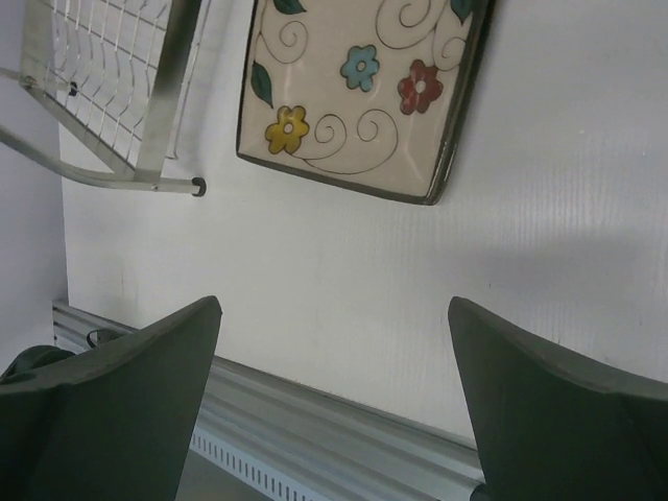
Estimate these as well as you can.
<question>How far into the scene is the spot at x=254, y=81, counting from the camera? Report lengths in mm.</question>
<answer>373</answer>
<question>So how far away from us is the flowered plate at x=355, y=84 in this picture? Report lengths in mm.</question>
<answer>320</answer>
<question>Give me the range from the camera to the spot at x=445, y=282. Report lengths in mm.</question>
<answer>311</answer>
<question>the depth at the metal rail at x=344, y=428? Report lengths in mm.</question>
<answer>382</answer>
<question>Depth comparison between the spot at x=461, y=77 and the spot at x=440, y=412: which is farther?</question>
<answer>spot at x=440, y=412</answer>
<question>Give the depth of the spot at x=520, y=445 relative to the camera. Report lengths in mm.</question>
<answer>91</answer>
